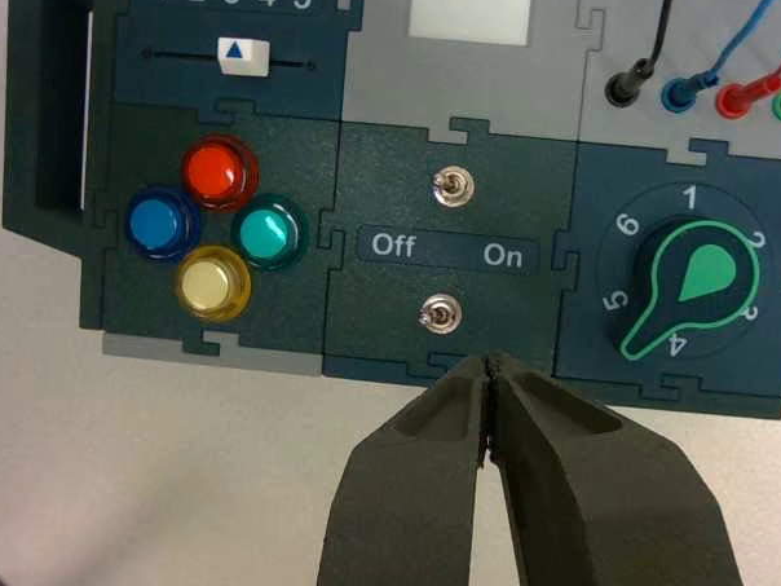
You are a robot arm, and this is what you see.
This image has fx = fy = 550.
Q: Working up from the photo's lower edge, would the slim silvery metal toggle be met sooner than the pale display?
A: yes
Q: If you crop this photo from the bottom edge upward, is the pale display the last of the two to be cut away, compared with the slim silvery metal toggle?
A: yes
